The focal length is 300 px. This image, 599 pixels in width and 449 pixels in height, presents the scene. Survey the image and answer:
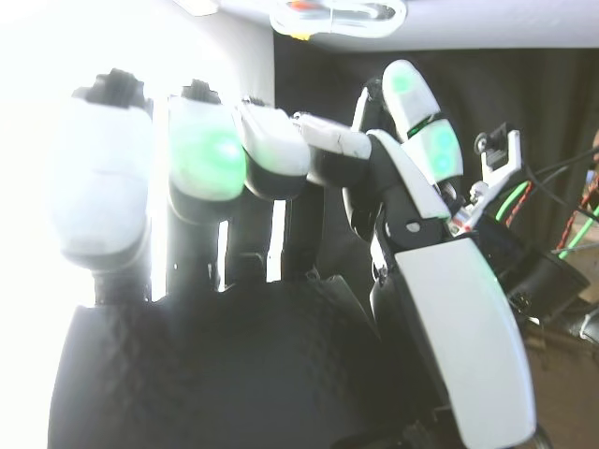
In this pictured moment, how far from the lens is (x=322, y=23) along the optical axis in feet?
1.341
